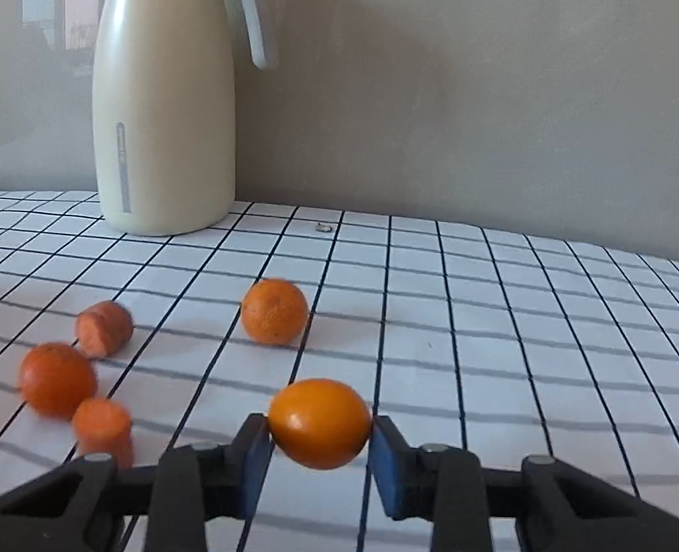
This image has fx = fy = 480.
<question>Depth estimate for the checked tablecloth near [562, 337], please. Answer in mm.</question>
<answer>Approx. 328 millimeters</answer>
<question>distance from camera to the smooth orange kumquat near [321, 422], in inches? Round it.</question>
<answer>Approx. 5 inches</answer>
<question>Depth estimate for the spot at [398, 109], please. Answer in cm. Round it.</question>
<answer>Approx. 47 centimeters</answer>
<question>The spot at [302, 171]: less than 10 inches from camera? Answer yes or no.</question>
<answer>No</answer>
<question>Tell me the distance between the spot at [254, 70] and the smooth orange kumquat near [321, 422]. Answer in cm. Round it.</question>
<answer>Approx. 43 centimeters</answer>
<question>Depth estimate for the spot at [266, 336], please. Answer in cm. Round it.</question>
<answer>Approx. 28 centimeters</answer>
